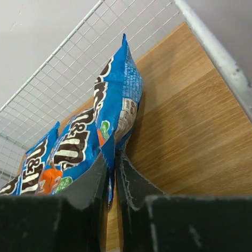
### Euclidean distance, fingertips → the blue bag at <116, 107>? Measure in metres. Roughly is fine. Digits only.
0.03

